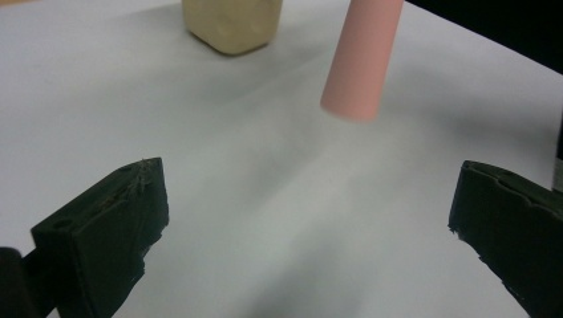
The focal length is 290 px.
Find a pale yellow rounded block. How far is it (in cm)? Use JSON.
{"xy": [233, 23], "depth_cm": 26.3}
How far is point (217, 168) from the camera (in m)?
0.205
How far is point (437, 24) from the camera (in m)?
0.463
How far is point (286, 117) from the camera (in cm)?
25.4
